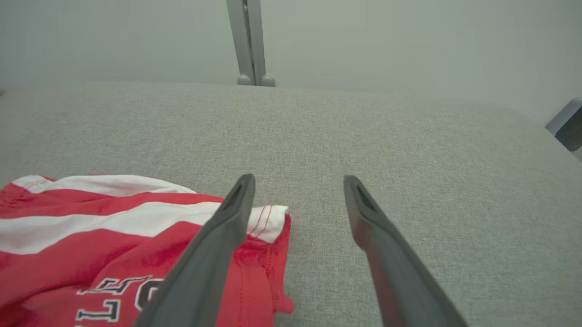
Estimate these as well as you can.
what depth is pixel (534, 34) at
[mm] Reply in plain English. The distance from the camera to pixel (534, 34) is 505 millimetres.
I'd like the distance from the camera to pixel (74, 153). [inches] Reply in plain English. In this image, the depth of pixel (74, 153) is roughly 9.9 inches.
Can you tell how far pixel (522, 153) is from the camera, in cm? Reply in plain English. Seen from the camera, pixel (522, 153) lies at a depth of 27.3 centimetres.
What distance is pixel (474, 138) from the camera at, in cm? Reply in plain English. Pixel (474, 138) lies at roughly 28.7 centimetres from the camera.
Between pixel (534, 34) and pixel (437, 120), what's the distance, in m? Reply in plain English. The segment joining pixel (534, 34) and pixel (437, 120) has a length of 0.504 metres.
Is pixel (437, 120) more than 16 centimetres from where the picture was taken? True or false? true
